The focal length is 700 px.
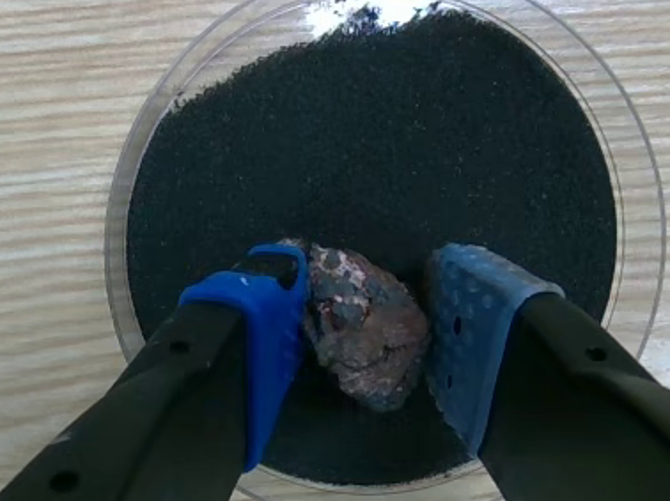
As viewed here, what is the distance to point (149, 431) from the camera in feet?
0.284

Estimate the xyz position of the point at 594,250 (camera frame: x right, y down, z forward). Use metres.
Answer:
(0.049, 0.000, 0.133)

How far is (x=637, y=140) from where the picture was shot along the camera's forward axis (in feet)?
0.444

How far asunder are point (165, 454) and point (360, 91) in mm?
70

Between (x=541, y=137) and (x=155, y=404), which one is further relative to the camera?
(x=541, y=137)

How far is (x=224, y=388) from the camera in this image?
110mm

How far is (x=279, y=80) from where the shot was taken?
123mm

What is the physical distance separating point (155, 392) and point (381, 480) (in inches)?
2.17

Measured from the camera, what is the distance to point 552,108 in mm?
130

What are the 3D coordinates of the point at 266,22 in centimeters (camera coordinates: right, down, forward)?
(-1.2, -4.0, 12.2)

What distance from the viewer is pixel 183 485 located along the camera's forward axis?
0.097 m

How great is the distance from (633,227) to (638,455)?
6.0 centimetres

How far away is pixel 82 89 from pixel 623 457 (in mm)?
102

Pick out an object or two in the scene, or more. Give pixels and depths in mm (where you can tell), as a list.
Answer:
- reddish-brown mineral (364,331): 141 mm
- clear petri dish (142,137)

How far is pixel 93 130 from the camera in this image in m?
0.120

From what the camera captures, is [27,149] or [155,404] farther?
[27,149]

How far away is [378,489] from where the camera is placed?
0.436ft
